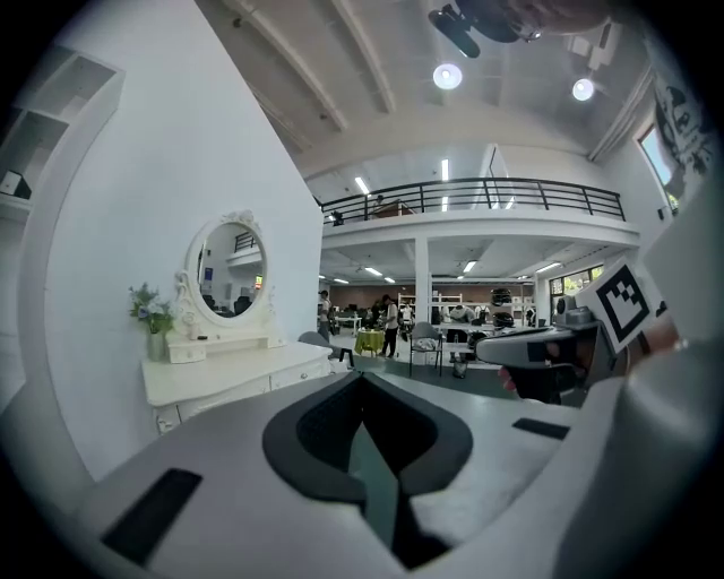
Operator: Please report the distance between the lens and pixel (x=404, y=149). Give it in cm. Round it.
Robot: 324 centimetres
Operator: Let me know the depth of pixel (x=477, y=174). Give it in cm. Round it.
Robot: 374 centimetres
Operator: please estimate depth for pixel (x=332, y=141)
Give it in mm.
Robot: 3723 millimetres
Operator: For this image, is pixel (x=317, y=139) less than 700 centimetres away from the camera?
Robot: yes
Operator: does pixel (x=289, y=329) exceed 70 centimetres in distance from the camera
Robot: yes
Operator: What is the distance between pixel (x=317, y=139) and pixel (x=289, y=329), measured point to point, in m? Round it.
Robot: 5.14 metres
